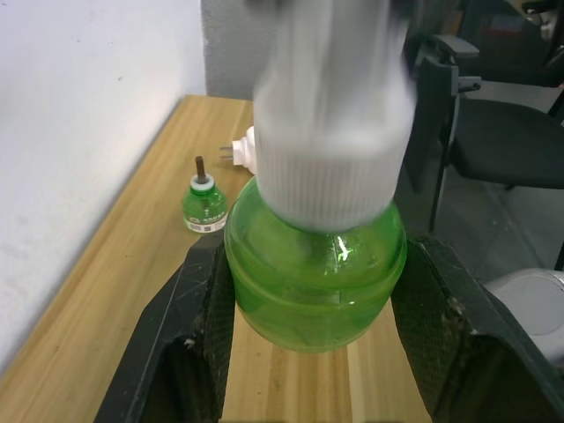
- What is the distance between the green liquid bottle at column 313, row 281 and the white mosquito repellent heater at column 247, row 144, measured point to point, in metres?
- Approx. 0.358 m
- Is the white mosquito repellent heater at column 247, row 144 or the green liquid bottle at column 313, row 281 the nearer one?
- The green liquid bottle
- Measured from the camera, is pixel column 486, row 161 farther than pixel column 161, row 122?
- Yep
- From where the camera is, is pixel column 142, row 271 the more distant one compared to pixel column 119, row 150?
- Nope
